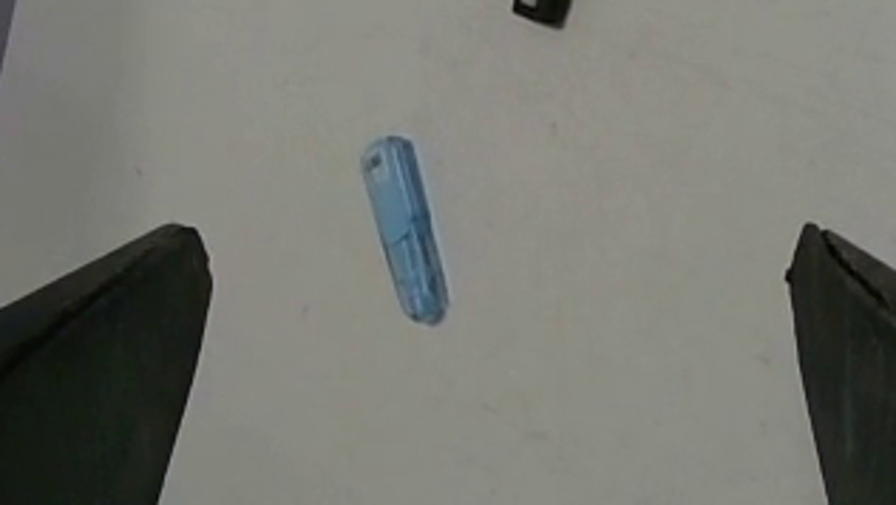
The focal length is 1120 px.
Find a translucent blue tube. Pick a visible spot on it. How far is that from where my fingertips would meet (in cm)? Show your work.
Where the fingertips would meet: at (498, 254), depth ≈ 14.9 cm
Translucent blue tube: at (409, 234), depth ≈ 49.0 cm
Ahead = object depth − fingertip depth = 49.0 − 14.9 = 34.1 cm
Right of the fingertips ≈ -5.3 cm
Down from the fingertips ≈ 2.9 cm
Straight-line distance = √(ahead² + right² + down²) = √(34.1² + (-5.3)² + 2.9²) = 34.6 cm
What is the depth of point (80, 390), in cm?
10.8
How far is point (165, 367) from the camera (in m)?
0.133
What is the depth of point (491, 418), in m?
0.460
